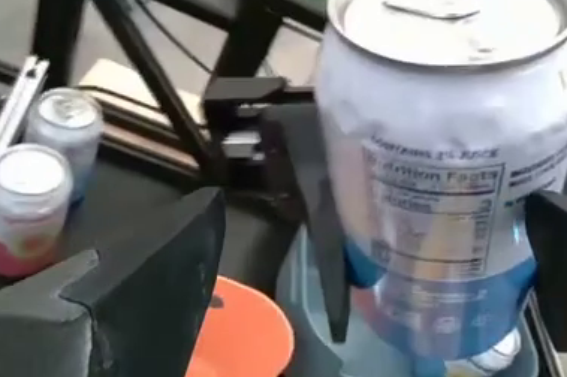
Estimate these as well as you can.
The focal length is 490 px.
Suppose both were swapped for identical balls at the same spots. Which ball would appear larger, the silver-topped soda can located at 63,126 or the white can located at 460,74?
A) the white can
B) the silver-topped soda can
A)
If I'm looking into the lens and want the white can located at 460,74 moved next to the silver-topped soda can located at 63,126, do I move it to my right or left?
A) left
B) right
B)
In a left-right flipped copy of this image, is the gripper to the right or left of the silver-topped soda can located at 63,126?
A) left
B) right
A)
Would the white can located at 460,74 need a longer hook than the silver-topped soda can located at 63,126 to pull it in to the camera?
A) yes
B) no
B)
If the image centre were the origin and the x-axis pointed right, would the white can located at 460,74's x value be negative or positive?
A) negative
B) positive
B)
